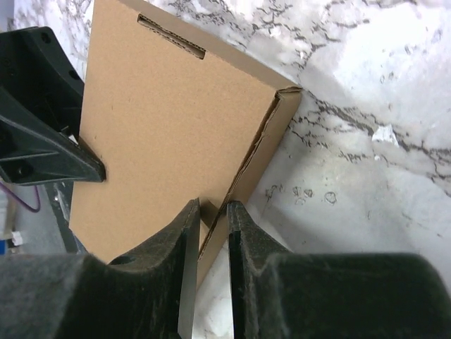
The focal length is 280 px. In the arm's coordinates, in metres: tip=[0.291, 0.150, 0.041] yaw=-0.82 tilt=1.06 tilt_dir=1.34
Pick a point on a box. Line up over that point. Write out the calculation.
Box: pixel (185, 116)
Going straight down, the gripper lands at: (214, 204)
Error right in the image ~ -0.011 m
Error up in the image ~ 0.047 m
Image right, in the arm's axes = (cos(yaw), sin(yaw)) = (cos(-0.82), sin(-0.82)) = (0.682, -0.731)
Image up, in the arm's axes = (-sin(yaw), cos(yaw)) = (0.731, 0.682)
Move = error right * image right + error up * image up = -0.011 * (0.682, -0.731) + 0.047 * (0.731, 0.682) = (0.027, 0.040) m
New position = tip + move = (0.291, 0.150) + (0.027, 0.040) = (0.318, 0.190) m
Distance to move = sqrt(0.027**2 + 0.040**2) = 0.048 m
Lined up to begin with (within 0.02 m)? 0.048 >= 0.02, so no
